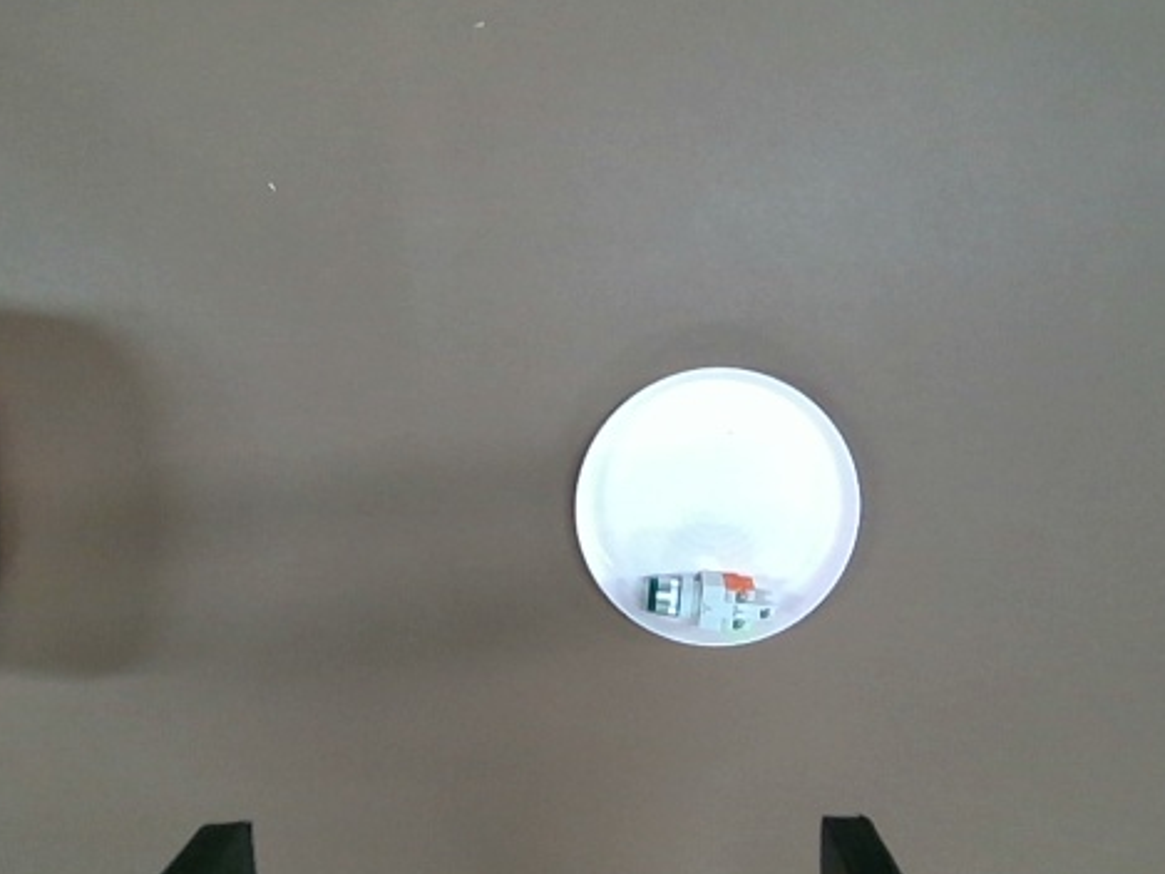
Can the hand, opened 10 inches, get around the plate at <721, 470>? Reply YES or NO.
YES
